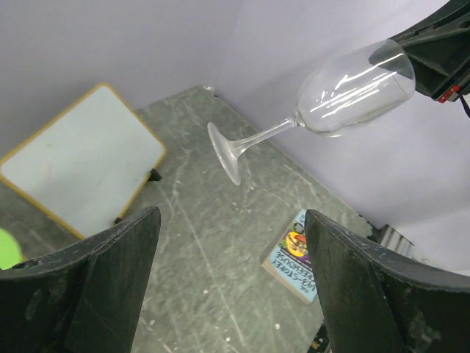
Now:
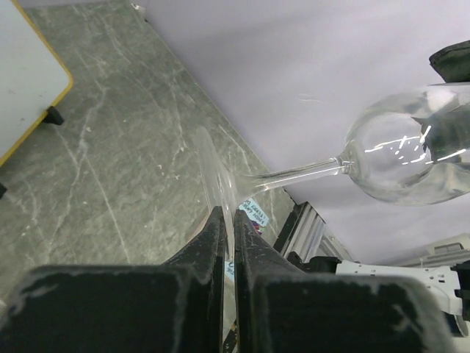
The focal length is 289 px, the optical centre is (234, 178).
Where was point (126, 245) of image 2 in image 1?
[211, 267]
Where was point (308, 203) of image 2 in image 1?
[388, 226]
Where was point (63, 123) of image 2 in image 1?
[161, 179]
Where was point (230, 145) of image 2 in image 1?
[297, 179]
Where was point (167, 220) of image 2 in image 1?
[243, 246]
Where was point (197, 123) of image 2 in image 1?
[263, 166]
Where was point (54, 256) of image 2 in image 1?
[159, 273]
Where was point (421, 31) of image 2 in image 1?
hidden
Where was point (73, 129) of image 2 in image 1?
[168, 183]
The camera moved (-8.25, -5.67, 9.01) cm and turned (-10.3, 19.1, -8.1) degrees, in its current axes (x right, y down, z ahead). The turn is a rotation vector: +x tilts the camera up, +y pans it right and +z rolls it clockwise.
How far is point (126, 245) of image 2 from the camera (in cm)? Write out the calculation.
Same point in image 1: (211, 267)
Lens distortion: small
With the camera's turn undone = (211, 267) rotated by (10.3, -19.1, 8.1) degrees = (101, 206)
Shift in y = 206 − 245 = -39 px
Pixels from centre = 206 − 178 = 28 px
Depth = (focal length × move down − pixels from centre × move ahead) ÷ shift = (289 × (-5.67) − 28 × 9.01) ÷ (-39) = (-1638.63 − 252.28) ÷ (-39) = -1890.91 ÷ (-39) = 48.5 cm
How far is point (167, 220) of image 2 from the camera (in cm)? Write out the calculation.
Same point in image 1: (243, 246)
Lens distortion: small
With the camera's turn undone = (243, 246) rotated by (10.3, -19.1, 8.1) degrees = (139, 188)
Shift in y = 188 − 220 = -32 px
Pixels from centre = 188 − 178 = 10 px
Depth = (focal length × move down − pixels from centre × move ahead) ÷ shift = (289 × (-5.67) − 10 × 9.01) ÷ (-32) = (-1638.63 − 90.1) ÷ (-32) = -1728.73 ÷ (-32) = 54.0 cm
